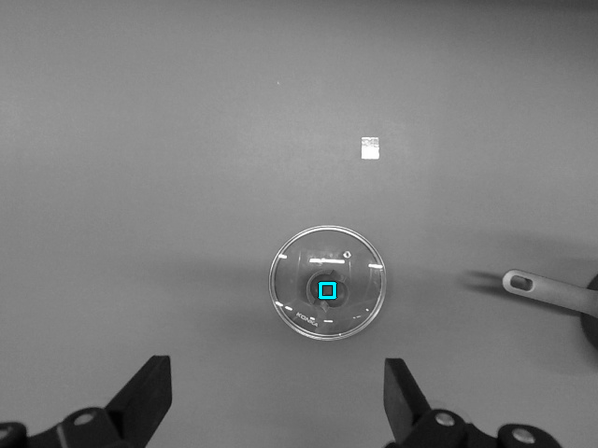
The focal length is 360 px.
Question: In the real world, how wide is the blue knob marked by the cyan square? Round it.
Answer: 6cm or so.

